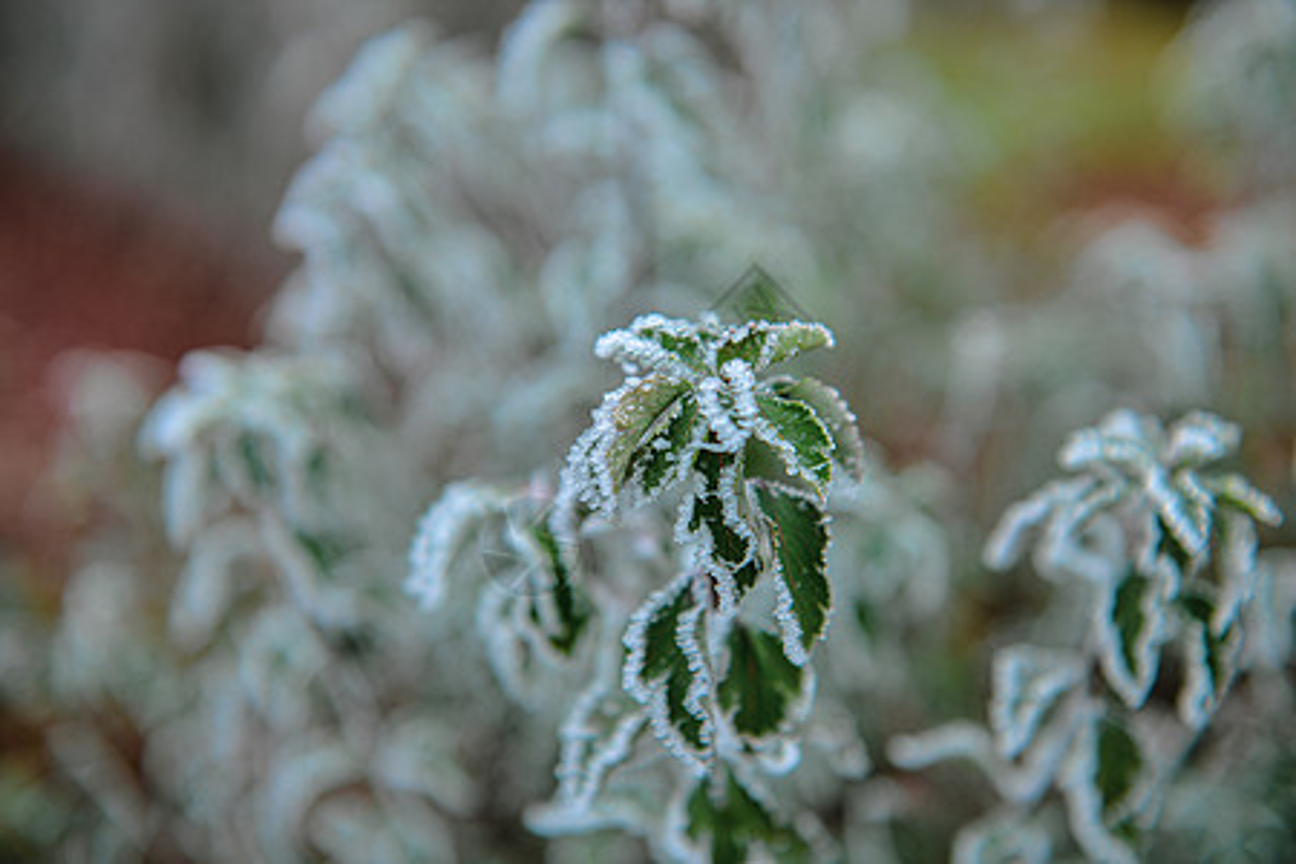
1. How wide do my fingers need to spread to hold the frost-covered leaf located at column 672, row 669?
13 millimetres
